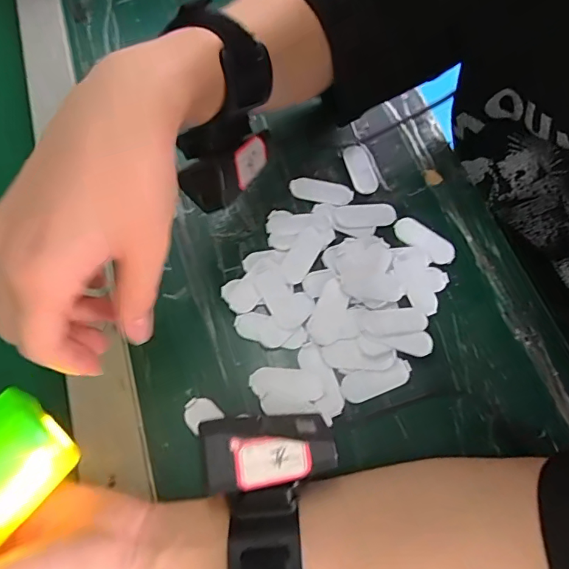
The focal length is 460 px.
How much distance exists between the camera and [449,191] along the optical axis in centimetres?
38.2

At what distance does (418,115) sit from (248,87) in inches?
8.90

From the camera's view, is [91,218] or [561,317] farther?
[561,317]

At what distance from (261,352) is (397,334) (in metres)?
0.095

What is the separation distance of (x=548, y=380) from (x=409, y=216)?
0.502 feet

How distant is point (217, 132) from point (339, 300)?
14.4 cm

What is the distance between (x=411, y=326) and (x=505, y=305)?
8.0cm

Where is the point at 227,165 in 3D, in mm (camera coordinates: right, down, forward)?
(-33, -69, 267)

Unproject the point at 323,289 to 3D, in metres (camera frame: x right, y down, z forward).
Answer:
(0.028, 0.004, 0.333)

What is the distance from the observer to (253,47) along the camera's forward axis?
23.9 cm

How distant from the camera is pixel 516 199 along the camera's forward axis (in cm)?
40.3

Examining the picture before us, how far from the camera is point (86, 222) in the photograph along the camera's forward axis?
0.611 ft

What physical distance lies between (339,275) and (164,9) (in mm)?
345

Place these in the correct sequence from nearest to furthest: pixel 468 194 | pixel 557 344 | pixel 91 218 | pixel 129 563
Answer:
pixel 91 218 < pixel 129 563 < pixel 557 344 < pixel 468 194

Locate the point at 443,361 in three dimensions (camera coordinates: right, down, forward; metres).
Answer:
(0.111, 0.054, 0.322)

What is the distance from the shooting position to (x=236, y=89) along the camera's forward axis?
241mm

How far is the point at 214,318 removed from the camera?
32.5 cm

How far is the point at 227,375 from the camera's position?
0.314 m

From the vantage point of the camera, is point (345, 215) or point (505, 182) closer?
point (345, 215)

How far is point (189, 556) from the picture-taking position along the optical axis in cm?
22.3

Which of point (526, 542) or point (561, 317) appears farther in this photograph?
point (561, 317)

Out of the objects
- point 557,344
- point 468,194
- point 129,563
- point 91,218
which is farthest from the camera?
point 468,194

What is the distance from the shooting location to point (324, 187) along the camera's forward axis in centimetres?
37.4
